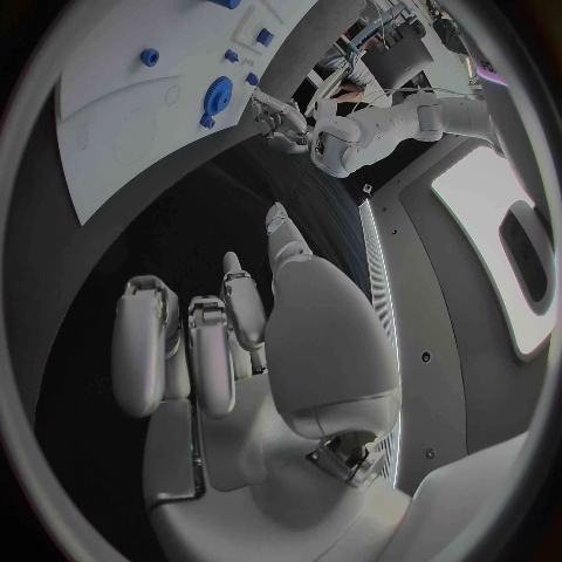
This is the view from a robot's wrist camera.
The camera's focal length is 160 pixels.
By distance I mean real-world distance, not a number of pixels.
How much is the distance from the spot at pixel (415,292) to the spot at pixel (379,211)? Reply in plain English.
Estimated: 1.50 m.

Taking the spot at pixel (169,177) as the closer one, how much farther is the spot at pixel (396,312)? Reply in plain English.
The gap is 1.08 m.

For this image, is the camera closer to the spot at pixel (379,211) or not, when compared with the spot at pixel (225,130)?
No

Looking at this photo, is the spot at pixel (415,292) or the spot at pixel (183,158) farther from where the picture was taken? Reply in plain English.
I think the spot at pixel (415,292).

